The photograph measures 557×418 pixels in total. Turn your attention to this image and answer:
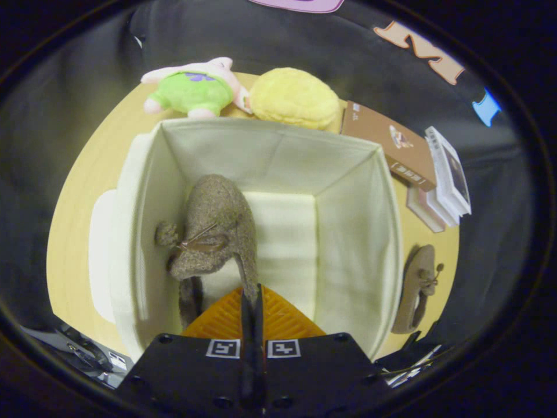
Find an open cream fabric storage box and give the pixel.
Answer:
[356, 232]

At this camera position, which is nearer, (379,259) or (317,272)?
(379,259)

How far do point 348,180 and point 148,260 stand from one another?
207mm

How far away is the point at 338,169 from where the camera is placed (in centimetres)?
19.5

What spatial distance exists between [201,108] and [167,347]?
1.050 feet

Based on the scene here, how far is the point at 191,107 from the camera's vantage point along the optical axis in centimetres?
23.4

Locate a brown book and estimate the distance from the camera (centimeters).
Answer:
(391, 145), 34.6 centimeters

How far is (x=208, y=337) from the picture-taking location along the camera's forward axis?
0.071m

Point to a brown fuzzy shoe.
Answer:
(217, 229)

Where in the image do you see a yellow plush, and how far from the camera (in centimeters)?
[293,97], 25.6 centimeters

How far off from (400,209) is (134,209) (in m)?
0.463

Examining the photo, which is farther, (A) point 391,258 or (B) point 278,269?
(B) point 278,269

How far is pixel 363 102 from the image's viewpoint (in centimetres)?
52.9

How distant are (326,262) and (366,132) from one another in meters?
0.315

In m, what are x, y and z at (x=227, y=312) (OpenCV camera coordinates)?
(-0.030, 0.074, 0.099)

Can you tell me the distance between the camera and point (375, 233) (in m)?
0.155

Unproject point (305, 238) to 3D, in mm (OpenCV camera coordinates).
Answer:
(40, 49, 271)

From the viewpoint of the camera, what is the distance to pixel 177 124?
0.368 ft

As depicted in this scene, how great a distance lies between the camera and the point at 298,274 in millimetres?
254

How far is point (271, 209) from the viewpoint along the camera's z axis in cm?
27.2

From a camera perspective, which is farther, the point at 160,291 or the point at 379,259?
the point at 379,259

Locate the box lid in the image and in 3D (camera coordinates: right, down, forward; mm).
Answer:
(100, 255), at (-287, 84, 197)
